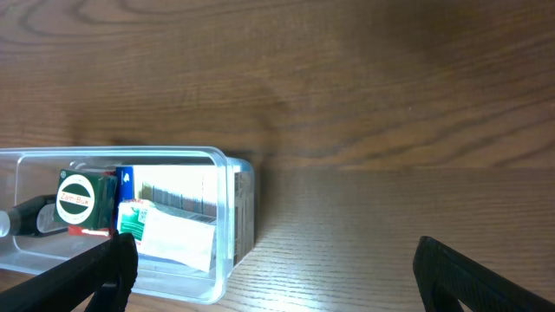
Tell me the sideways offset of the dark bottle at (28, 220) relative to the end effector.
29.4 cm left or so.
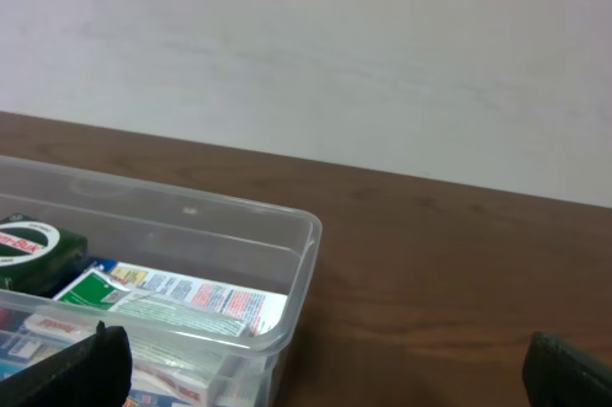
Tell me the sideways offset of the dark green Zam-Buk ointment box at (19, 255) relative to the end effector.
20.7 cm left or so.
